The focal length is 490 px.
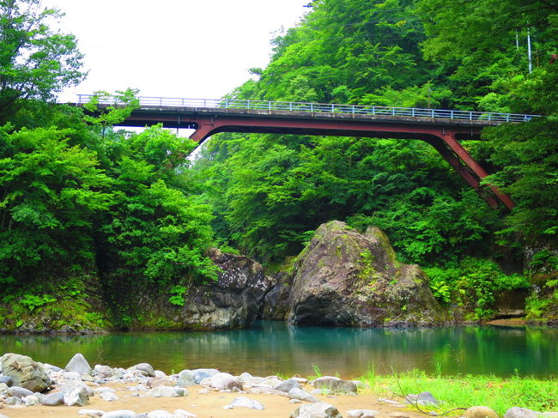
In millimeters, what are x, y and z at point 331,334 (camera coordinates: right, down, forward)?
(1840, 4368, 16969)

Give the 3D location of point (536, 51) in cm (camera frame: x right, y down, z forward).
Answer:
(1343, -818, 2534)

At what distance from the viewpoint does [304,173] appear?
2786cm

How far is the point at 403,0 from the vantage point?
37.7 meters

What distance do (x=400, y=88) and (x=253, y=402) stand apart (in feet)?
101

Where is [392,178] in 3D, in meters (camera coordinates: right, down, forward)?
(6.21, -1.64, 26.59)

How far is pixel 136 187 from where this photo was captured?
734 inches

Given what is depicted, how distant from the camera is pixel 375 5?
34.4 metres

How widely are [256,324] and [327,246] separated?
4.74 meters

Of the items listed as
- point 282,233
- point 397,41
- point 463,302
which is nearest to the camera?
point 463,302

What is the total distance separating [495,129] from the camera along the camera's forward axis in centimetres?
1047

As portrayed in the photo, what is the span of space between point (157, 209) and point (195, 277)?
3.12m

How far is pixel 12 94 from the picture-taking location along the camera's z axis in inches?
687

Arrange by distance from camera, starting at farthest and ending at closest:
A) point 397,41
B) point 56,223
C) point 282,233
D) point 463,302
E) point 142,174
point 397,41
point 282,233
point 463,302
point 142,174
point 56,223

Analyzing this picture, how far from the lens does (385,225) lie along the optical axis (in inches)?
979

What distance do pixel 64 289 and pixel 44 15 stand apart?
10418 mm

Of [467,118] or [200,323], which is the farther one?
[467,118]

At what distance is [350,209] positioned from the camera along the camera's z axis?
92.8 ft

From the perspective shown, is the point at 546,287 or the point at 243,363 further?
the point at 546,287

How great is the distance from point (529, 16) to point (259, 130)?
17.4 m

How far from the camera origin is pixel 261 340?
14914 millimetres

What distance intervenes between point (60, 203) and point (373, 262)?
490 inches

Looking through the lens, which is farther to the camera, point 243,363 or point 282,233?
point 282,233
